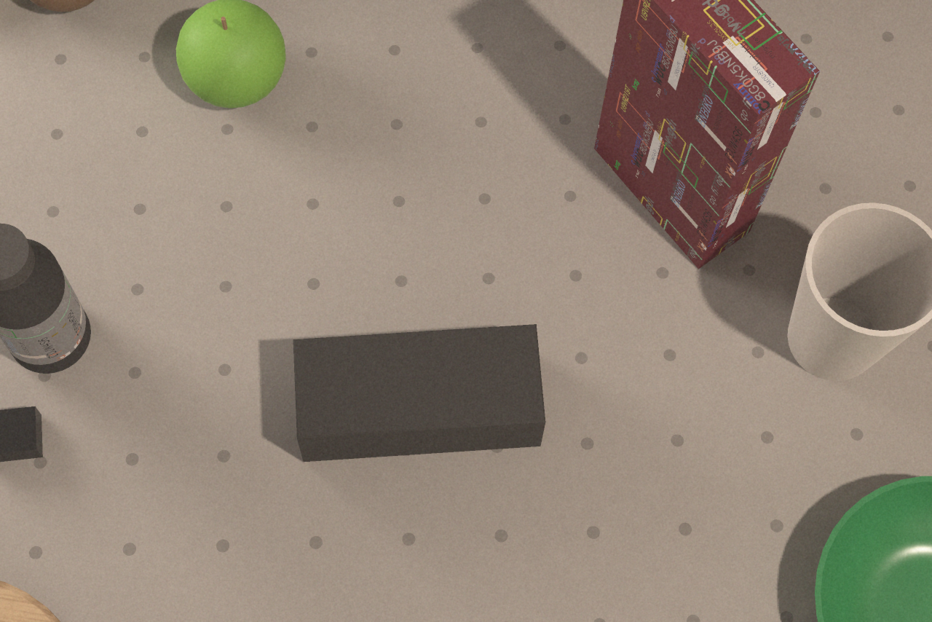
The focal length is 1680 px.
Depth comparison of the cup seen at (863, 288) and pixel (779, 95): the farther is the cup seen at (863, 288).
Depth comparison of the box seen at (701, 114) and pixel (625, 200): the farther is pixel (625, 200).
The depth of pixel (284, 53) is 948 mm.
